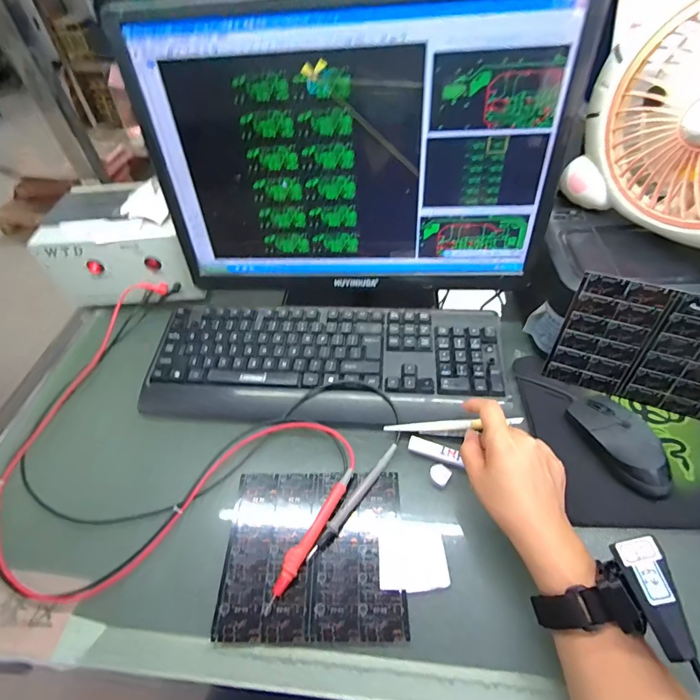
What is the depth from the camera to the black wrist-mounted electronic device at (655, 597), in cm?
27.7
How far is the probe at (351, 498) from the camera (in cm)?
41.4
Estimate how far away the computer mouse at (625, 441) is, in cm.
42.6
